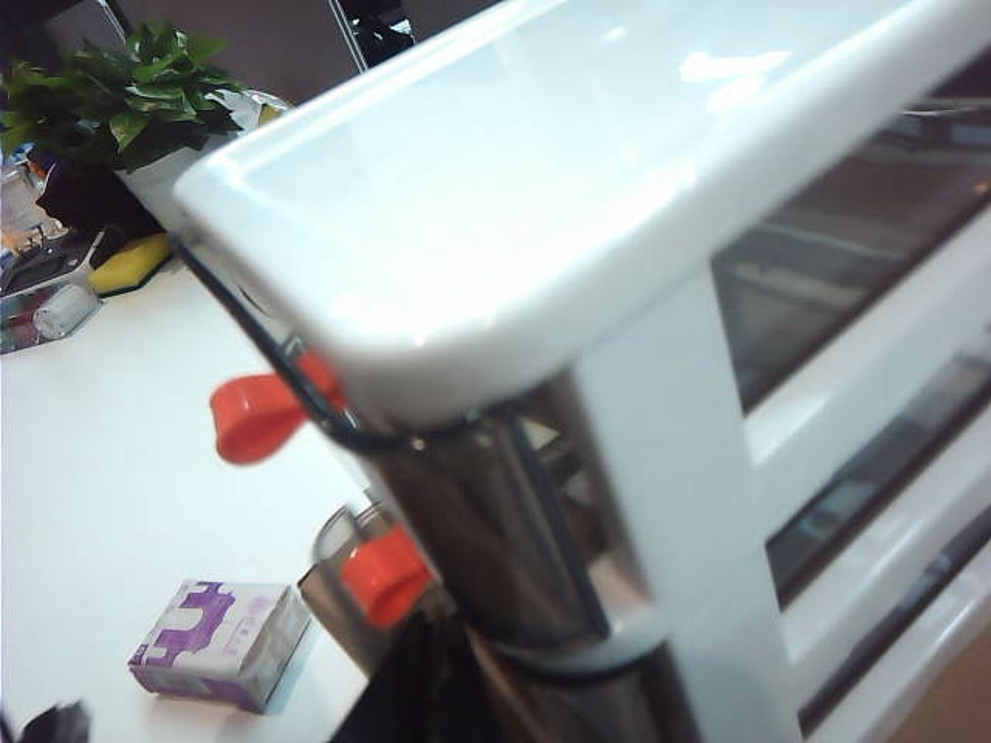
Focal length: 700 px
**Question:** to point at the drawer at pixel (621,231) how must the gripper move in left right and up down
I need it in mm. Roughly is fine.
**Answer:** 20 mm to the right, 57 mm up

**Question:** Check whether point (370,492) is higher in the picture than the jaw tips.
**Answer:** yes

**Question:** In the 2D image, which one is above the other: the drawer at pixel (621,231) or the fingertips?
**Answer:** the drawer at pixel (621,231)

